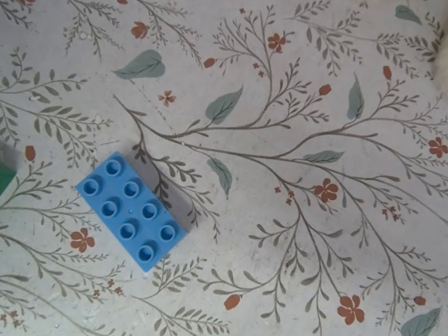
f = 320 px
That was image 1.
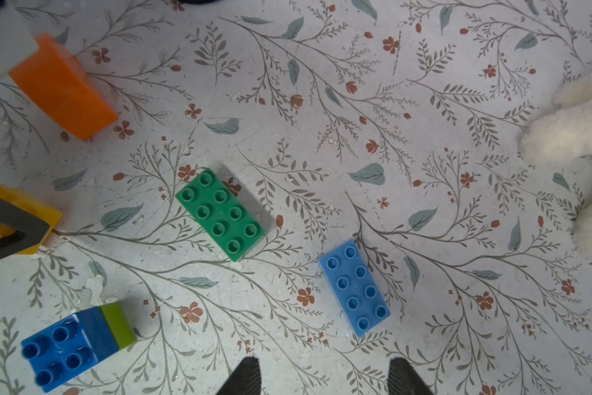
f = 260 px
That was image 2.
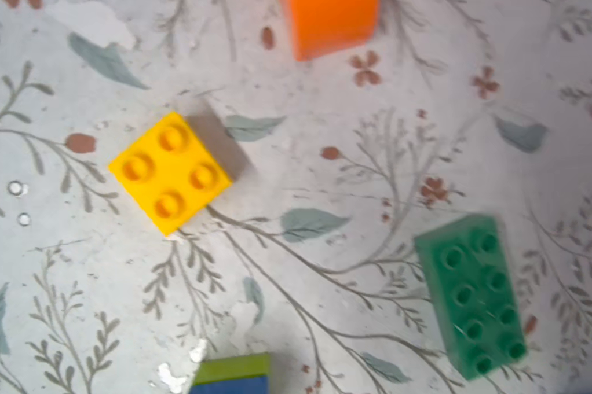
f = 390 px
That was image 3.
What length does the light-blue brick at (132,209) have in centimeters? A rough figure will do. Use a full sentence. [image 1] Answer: Lengthwise, the light-blue brick at (132,209) comes in at around 6 centimetres.
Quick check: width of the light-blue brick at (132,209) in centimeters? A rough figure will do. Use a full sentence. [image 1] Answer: The breadth of the light-blue brick at (132,209) is about 3 centimetres.
